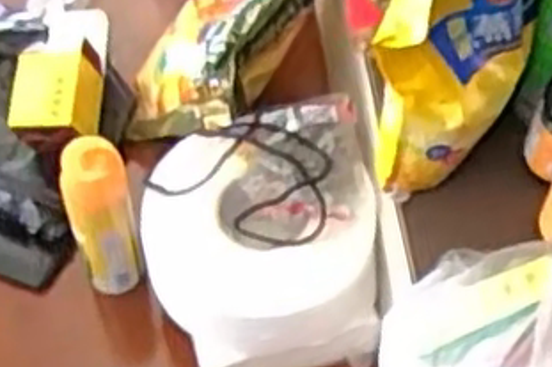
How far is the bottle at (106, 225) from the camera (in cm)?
111.9
